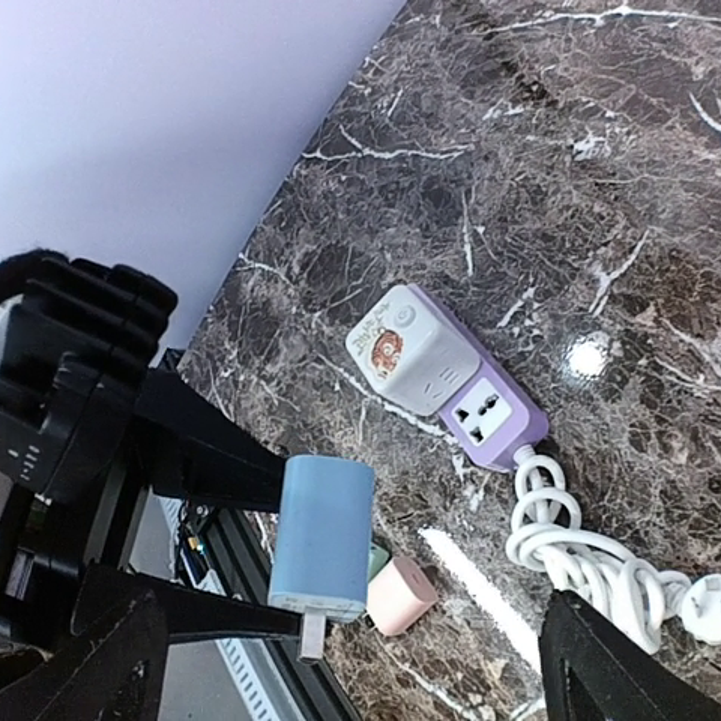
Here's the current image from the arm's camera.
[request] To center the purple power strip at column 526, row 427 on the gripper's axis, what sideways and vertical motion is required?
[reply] The gripper should go 103 millimeters right and 77 millimeters down.
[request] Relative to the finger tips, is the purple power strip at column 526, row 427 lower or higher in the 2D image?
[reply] The purple power strip at column 526, row 427 is higher in the 2D image.
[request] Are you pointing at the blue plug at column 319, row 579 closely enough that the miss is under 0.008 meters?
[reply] No
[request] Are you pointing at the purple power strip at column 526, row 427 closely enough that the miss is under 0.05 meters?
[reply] No
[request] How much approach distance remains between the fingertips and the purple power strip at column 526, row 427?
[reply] Roughly 191 millimeters ahead of the tips.
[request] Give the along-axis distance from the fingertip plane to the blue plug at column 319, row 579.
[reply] Approximately 27 millimeters.
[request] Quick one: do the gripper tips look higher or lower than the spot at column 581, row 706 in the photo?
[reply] The gripper tips are higher in the photo.
